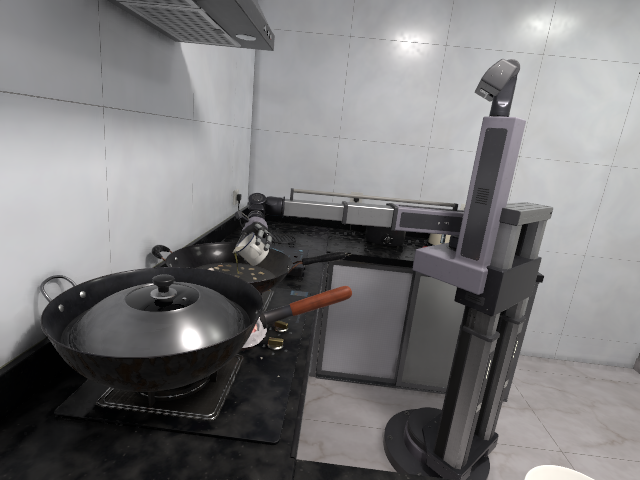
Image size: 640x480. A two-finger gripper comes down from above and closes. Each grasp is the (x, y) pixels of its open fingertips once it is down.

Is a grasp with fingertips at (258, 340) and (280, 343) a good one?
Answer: No

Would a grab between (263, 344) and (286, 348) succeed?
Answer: Yes

